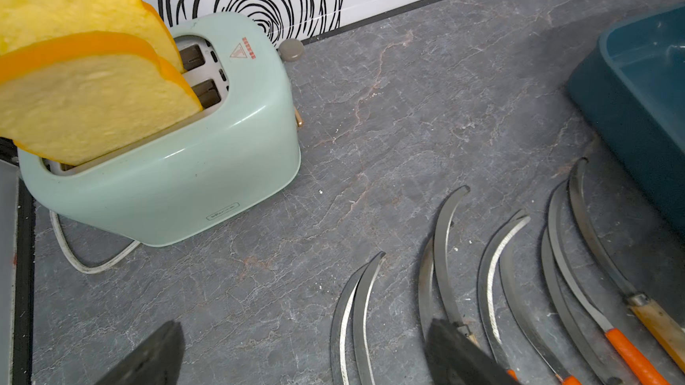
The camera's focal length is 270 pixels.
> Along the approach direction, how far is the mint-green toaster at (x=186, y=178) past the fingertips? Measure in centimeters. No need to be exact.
14 cm
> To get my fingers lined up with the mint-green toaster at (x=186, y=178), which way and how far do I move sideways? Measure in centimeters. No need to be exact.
Left 10 cm
